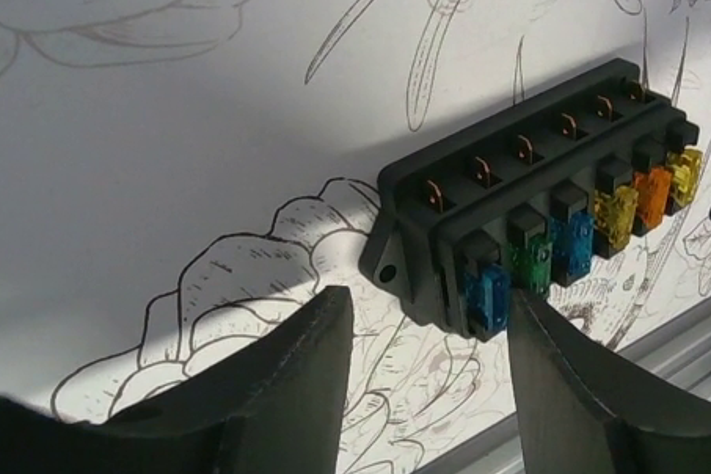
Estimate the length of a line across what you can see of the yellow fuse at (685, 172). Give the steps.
True span ≈ 1.8 cm
Edge pixels: (685, 149), (685, 206)
Span in pixels = 206 − 149 = 57 px
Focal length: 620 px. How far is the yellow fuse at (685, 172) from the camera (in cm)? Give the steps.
Depth = focal length × true span ÷ span in pixels = 620 × 1.8 ÷ 57 = 19.6 cm
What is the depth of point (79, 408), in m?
0.13
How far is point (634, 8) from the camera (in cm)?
18.9
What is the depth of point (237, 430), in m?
0.06
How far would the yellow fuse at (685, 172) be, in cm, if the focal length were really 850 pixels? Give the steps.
Depth = focal length × true span ÷ span in pixels = 850 × 1.8 ÷ 57 = 26.8 cm
